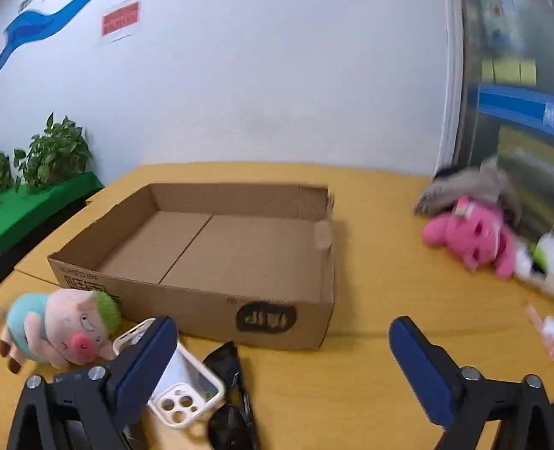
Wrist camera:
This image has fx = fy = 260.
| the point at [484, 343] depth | 9.9 inches |
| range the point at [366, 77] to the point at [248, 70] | 17.7 inches |
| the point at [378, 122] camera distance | 36.1 inches |
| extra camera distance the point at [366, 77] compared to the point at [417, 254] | 15.2 inches |
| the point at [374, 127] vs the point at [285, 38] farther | the point at [374, 127] |
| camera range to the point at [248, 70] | 34.5 inches |
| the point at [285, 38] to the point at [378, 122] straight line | 19.2 inches |
